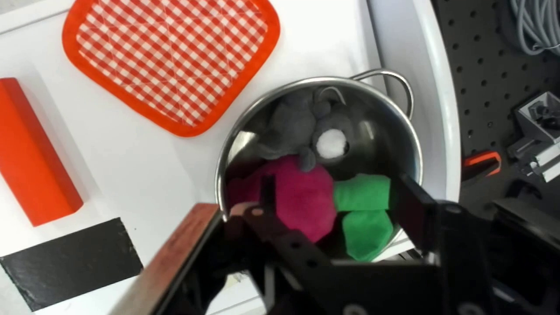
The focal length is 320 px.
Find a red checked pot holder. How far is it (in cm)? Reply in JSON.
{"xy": [175, 57], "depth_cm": 21.1}
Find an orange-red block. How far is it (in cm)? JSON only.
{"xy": [34, 152], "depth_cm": 20.2}
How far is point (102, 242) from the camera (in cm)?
23.8
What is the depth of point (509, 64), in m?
0.372
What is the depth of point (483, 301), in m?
0.071
